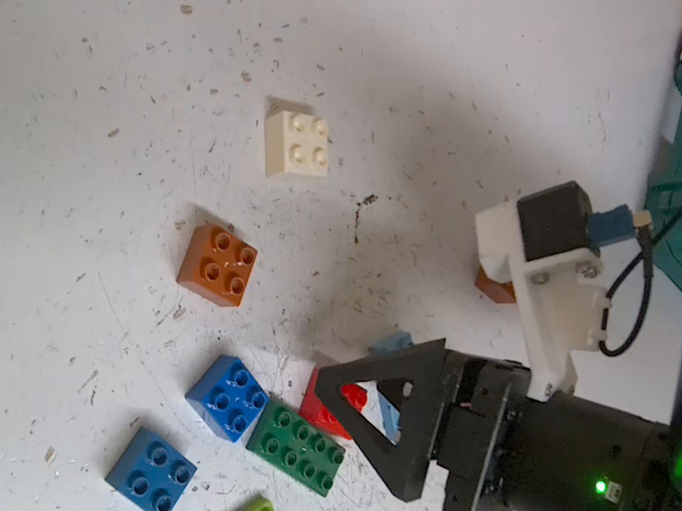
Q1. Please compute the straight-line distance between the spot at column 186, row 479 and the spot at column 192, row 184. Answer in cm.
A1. 14.7

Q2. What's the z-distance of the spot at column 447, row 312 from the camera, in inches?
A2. 17.2

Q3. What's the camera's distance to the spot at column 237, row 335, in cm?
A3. 31.6

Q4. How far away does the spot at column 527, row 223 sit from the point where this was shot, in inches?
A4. 12.3

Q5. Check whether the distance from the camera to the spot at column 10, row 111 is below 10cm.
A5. No

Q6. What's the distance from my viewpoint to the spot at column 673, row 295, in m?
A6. 0.672

